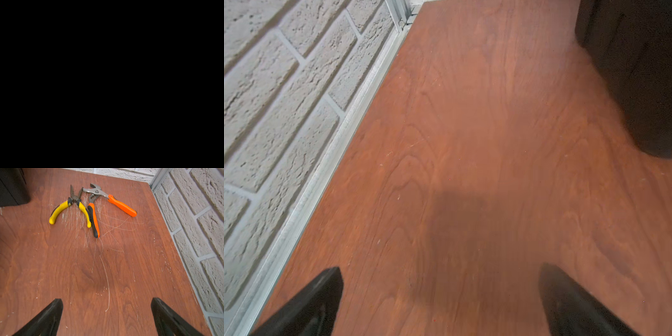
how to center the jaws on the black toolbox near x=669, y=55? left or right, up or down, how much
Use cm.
Shift it 14.6cm to the right and 7.8cm up.
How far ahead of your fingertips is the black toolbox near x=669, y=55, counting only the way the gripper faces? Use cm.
It's 8.6cm.
